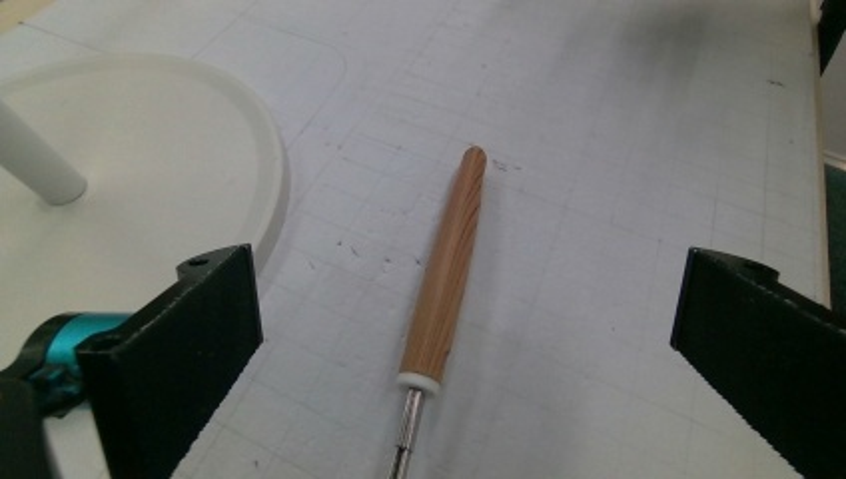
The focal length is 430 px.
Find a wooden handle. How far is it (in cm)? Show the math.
Location: (439, 296)
Endpoints: (429, 257), (468, 267)
Size in pixels = √((468 - 429)² + (267 - 257)²) = 40 px
Actual size ≈ 1.7 cm
Depth = focal length × actual size / size in pixels = 430 × 1.7 / 40 = 18.3 cm
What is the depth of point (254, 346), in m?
0.091
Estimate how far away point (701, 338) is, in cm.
8.6
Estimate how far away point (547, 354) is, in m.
0.185
